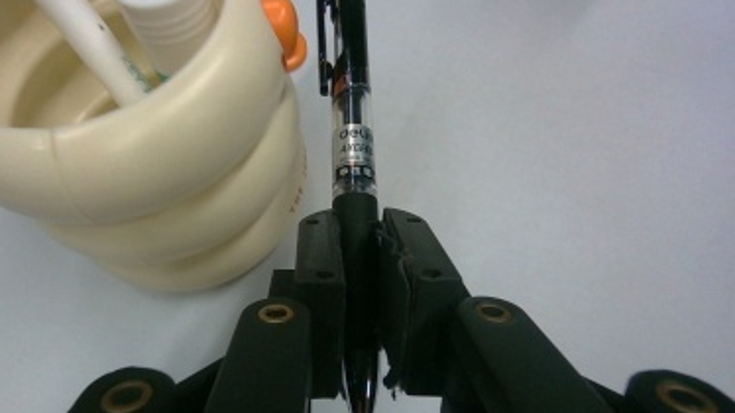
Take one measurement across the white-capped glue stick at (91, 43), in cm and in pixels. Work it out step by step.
Real span ~ 1.1 cm
Opposite edges: (79, 54), (108, 30)
Apparent span = sqrt((108 - 79)**2 + (54 - 30)**2) = 38 px
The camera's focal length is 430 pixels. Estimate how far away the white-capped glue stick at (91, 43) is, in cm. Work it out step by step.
Distance = focal length * real span / apparent span = 430 * 1.1 / 38 = 12.4 cm
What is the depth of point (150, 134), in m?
0.098
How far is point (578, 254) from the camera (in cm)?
17.7
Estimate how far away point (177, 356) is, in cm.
17.1
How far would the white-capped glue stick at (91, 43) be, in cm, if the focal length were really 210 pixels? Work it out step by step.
Distance = focal length * real span / apparent span = 210 * 1.1 / 38 = 6.1 cm
